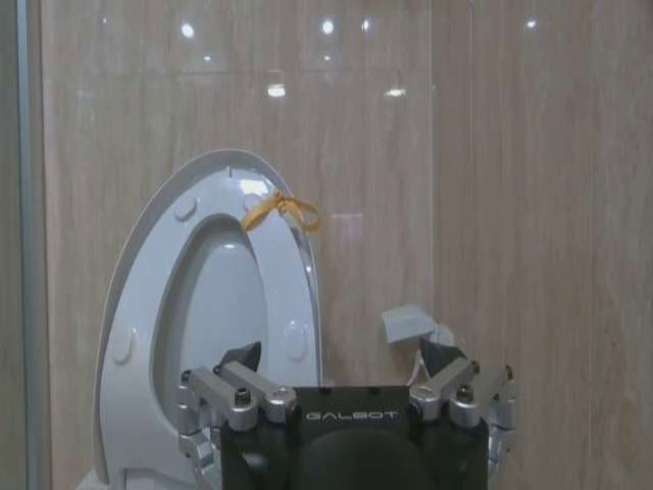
**Give me the range from the camera to point (453, 272). Measure in m. Roughly is fine. Digits only.**
0.74

**Estimate how far from the lens point (471, 132) is. Measure in m. Roughly is fine. Digits only.**
0.65

**What's the depth to point (62, 160) in m? Roughly is fine. Digits only.**
0.89

**Camera distance of point (17, 282) in m? Roughly is fine. Digits only.**
0.84

**distance from camera to point (357, 37) in m? Roughly is fine. Digits only.**
0.90

**In this photo, does point (158, 357) lie less than 0.3 m from the point the shot was taken from?**
No.

**what is distance between point (17, 282) and point (169, 200)
Measure in m. Roughly is fine. Digits only.**
0.54

